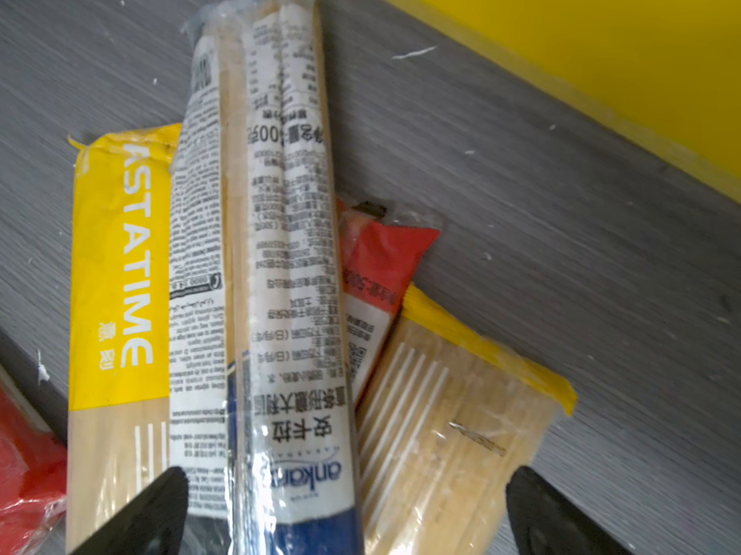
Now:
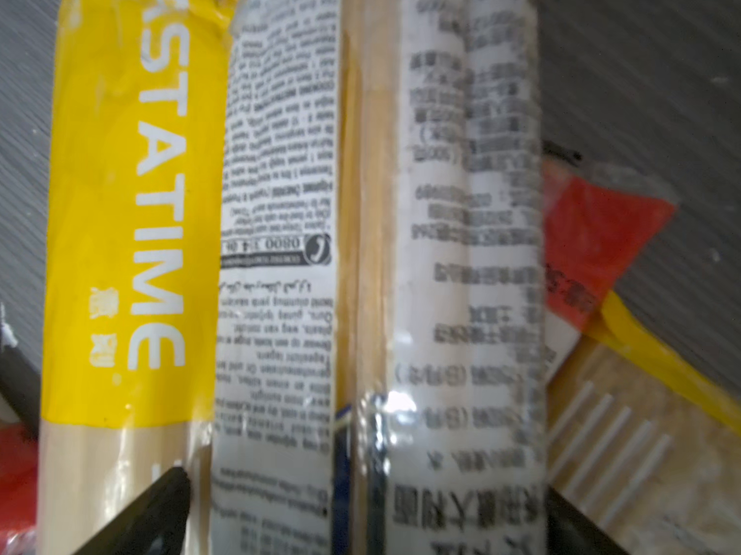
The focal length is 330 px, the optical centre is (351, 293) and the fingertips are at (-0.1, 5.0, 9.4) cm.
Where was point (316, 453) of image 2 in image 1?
[218, 389]
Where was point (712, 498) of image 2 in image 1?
[477, 403]
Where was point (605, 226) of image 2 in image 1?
[392, 247]
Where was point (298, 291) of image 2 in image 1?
[207, 304]
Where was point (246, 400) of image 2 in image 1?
[184, 370]
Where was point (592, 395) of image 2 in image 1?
[404, 350]
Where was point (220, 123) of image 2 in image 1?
[168, 218]
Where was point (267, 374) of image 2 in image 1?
[194, 352]
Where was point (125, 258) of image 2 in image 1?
[118, 303]
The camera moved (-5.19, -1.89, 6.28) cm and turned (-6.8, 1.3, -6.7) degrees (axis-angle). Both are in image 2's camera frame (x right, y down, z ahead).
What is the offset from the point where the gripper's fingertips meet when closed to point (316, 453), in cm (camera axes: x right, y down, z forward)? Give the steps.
Match in image 1: (218, 389)
Lens distortion: small
Corrected for the turn = (218, 389) rotated by (6.8, -1.3, 6.7) degrees = (205, 332)
Shift in y = 332 - 453 = -121 px
Pixels from centre = 332 - 293 = 39 px
Depth = (focal length · move down - pixels from centre · move ahead) / shift = (330 · (-1.89) - 39 · 6.28) / (-121) = (-623.7 - 244.92) / (-121) = -868.62 / (-121) = 7.2 cm
Right of the camera ≈ -0.8 cm
Down from the camera ≈ 3.3 cm
Offset = (right, down, depth) - fingertips = (-0.8, 3.3, 7.2) - (-0.1, 5.0, 9.4) = (-0.7, -1.7, -2.2) cm
Would the fingertips close on that exact spot? no
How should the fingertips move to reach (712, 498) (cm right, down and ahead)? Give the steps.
Match in image 1: (477, 403)
Lens distortion: small
Corrected for the turn = (477, 403) rotated by (6.8, -1.3, 6.7) degrees = (454, 373)
Shift in x = 454 - 712 = -258 px
Pixels from centre = 454 - 351 = 103 px
Depth = (focal length · move right - pixels from centre · move ahead) / shift = (330 · (-5.19) - 103 · 6.28) / (-258) = (-1712.7 - 646.84) / (-258) = -2359.54 / (-258) = 9.1 cm
Right of the camera ≈ 9.9 cm
Down from the camera ≈ 5.3 cm
Offset = (right, down, depth) - fingertips = (9.9, 5.3, 9.1) - (-0.1, 5.0, 9.4) = (10.0, 0.3, -0.3) cm
Would the fingertips close on that exact spot? no
